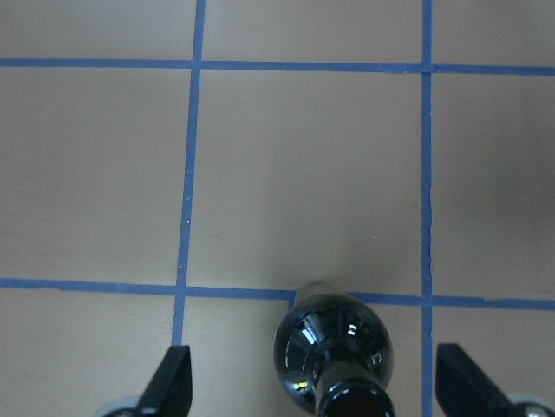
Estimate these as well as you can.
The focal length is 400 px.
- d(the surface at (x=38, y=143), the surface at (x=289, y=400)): 16 in
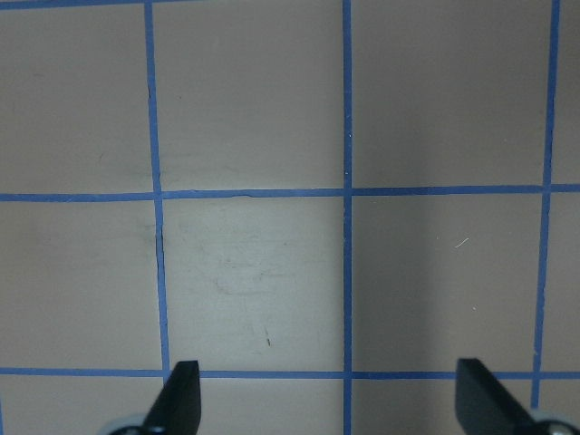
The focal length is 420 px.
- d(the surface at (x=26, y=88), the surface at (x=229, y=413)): 20 in
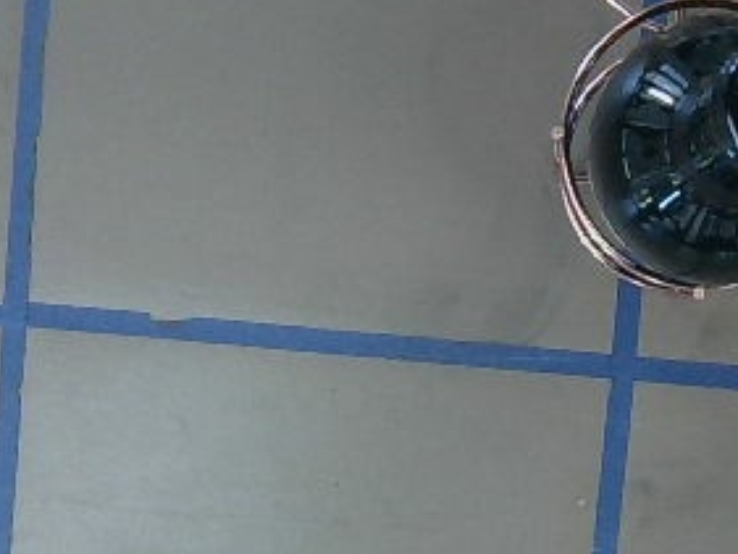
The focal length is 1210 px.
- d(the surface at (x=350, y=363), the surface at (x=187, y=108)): 5 in
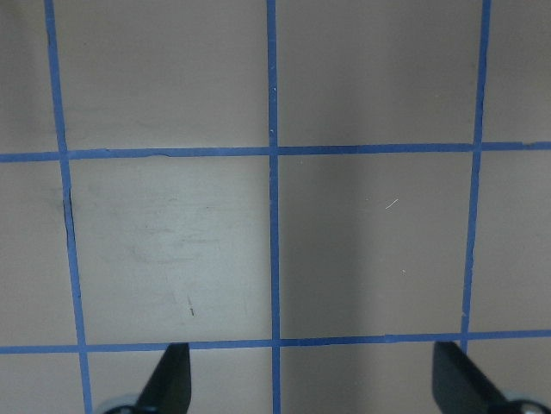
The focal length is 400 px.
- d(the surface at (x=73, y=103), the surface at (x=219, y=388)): 15 in
